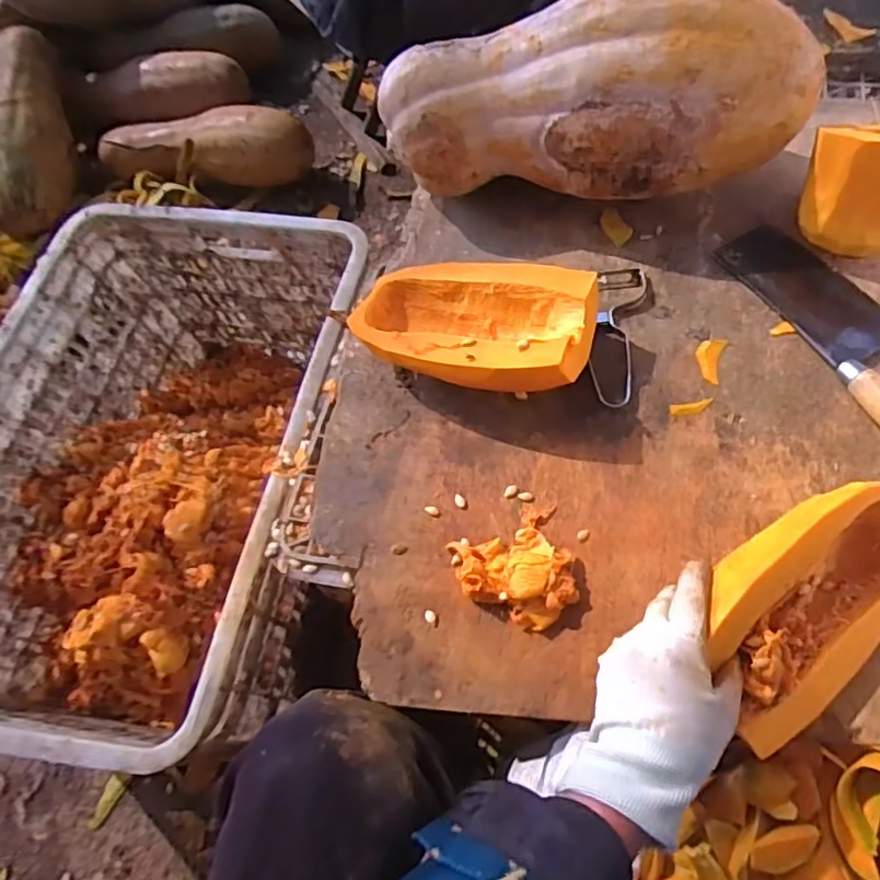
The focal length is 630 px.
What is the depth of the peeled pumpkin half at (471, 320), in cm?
54.8
